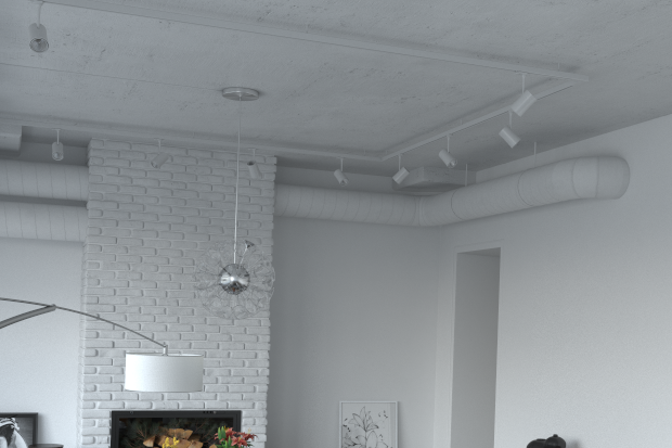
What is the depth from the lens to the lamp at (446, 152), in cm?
736.2
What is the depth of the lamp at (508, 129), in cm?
644.7
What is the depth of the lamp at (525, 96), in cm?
548.5
